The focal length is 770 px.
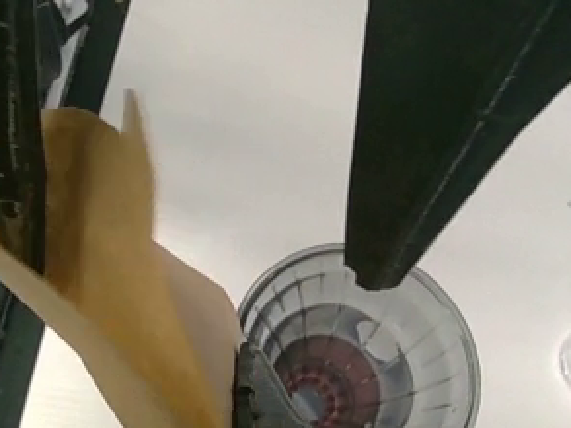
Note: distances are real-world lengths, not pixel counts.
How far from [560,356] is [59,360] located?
36.1 centimetres

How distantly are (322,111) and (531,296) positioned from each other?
8.47 inches

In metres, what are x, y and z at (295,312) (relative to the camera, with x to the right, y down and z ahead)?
(0.004, 0.044, 0.338)

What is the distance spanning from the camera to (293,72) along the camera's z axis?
62.3cm

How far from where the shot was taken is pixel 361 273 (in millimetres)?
134

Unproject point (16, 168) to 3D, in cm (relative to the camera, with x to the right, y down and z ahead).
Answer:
(-3.4, -0.6, 9.5)

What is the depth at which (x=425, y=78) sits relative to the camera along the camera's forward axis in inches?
4.47

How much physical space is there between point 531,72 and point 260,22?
56.0 centimetres

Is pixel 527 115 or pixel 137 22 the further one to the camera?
pixel 137 22

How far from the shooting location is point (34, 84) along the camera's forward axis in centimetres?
8.8

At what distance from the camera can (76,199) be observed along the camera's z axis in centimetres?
11.4

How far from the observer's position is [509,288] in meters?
0.58

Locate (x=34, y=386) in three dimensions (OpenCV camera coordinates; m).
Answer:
(-0.159, 0.109, 0.470)

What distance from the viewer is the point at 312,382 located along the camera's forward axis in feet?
1.22

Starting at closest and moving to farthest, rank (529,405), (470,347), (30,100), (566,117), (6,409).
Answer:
(30,100) → (470,347) → (6,409) → (529,405) → (566,117)

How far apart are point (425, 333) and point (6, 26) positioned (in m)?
0.28

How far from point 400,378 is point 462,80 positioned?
0.854ft

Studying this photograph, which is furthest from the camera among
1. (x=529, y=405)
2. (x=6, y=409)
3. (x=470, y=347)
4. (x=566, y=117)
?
(x=566, y=117)

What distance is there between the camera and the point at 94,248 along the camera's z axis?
110 mm

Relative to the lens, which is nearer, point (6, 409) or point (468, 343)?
point (468, 343)

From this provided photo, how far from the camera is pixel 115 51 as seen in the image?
1.954ft

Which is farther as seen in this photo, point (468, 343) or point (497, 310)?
point (497, 310)

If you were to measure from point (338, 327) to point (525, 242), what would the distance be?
0.30 meters
